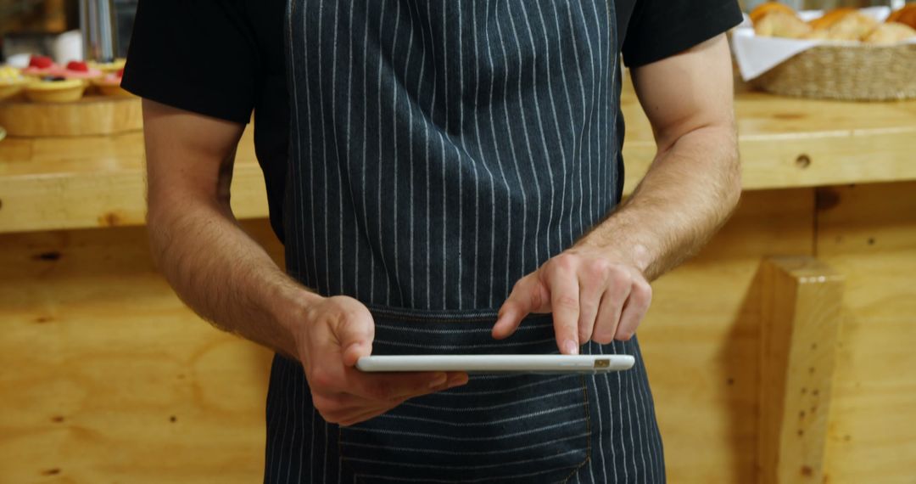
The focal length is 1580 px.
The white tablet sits 1.3 m from the camera.
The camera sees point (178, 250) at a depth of 1.6 m.
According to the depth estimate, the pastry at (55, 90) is 2.2 m from the camera.
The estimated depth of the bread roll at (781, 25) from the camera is 2.4 m.
